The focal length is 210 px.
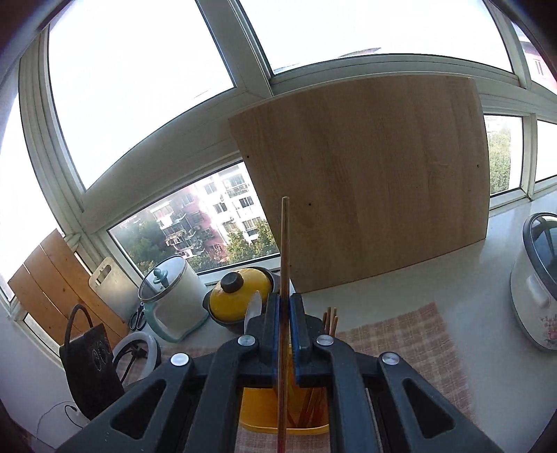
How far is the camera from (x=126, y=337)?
516 millimetres

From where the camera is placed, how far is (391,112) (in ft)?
0.97

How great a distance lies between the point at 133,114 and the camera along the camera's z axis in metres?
0.36

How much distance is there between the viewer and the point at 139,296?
457 mm

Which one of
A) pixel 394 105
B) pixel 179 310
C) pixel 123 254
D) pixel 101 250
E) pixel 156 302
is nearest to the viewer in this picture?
pixel 394 105

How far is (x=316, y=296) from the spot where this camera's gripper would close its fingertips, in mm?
374

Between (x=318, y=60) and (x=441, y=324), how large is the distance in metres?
0.58

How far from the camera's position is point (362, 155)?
0.34 m

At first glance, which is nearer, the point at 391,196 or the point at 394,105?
the point at 394,105

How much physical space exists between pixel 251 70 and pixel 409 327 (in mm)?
565

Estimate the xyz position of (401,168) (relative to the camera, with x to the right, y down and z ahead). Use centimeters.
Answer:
(23.1, -14.2, 34.4)

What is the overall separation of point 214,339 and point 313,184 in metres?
0.42

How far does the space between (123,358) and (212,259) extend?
473 millimetres

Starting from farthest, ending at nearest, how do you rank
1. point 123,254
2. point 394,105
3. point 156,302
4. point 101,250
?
point 123,254 > point 101,250 > point 156,302 > point 394,105

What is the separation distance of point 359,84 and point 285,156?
19.6 centimetres

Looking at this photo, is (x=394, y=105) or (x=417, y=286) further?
(x=417, y=286)

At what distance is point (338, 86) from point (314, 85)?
4.2 cm

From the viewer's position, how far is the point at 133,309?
0.65m

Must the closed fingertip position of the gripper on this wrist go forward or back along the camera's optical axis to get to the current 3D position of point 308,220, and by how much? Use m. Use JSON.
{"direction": "forward", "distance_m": 0.287}

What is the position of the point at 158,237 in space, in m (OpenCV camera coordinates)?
(-0.394, -0.017, 0.615)

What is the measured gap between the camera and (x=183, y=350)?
0.46 metres

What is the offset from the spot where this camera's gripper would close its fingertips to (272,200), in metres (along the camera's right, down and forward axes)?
(-0.017, -0.116, 0.277)

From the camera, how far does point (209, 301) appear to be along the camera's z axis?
1.511 feet

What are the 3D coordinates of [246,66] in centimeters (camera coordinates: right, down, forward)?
(-6.4, -32.9, 29.6)

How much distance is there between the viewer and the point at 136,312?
0.63m

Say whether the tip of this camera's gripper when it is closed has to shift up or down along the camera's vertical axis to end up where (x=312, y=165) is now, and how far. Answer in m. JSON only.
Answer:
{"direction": "up", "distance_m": 0.174}
